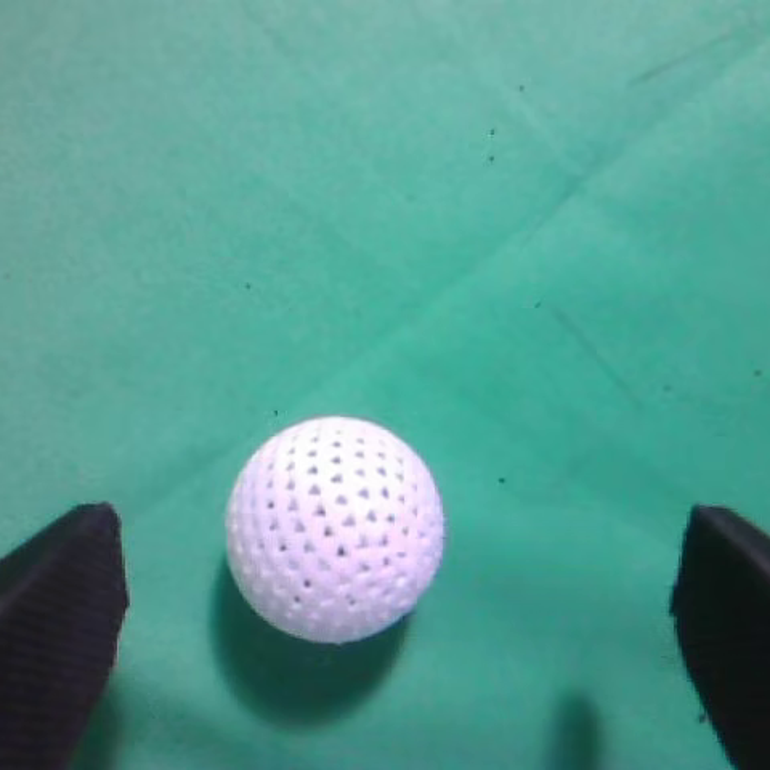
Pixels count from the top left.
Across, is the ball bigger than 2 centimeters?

Yes

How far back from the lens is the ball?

13.0 centimeters

